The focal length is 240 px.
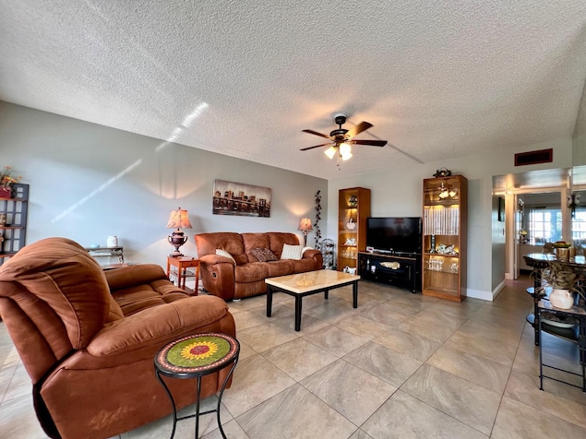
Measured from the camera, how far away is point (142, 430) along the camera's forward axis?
137 cm

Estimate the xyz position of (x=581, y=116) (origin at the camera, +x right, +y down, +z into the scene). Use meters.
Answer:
(2.90, -1.04, 2.44)

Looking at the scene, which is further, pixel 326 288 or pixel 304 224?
pixel 304 224

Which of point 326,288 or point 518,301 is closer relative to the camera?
point 326,288

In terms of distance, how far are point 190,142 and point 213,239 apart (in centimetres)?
167

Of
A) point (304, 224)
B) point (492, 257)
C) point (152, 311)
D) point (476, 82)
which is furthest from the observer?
point (304, 224)

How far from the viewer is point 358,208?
5.41 meters

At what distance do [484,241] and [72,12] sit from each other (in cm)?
558

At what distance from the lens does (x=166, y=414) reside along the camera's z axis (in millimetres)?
1379

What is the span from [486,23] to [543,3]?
0.26 meters

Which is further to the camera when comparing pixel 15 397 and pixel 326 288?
pixel 326 288

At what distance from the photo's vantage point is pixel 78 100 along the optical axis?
2725 mm

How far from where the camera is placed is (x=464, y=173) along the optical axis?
4.32 m

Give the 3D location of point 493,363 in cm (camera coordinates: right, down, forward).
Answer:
(172, 125, 210)

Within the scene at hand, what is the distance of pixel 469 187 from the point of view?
14.1 feet

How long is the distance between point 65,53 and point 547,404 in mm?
4400

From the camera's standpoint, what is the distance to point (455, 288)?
4284mm

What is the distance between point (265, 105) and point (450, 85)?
1.82 m

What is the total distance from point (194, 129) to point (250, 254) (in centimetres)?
232

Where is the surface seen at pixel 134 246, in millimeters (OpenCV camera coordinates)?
(-2423, 414, 3683)

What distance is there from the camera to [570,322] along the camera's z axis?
1.99 metres

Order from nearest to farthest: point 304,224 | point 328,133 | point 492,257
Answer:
point 328,133
point 492,257
point 304,224

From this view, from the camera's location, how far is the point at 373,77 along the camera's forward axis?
2146 millimetres
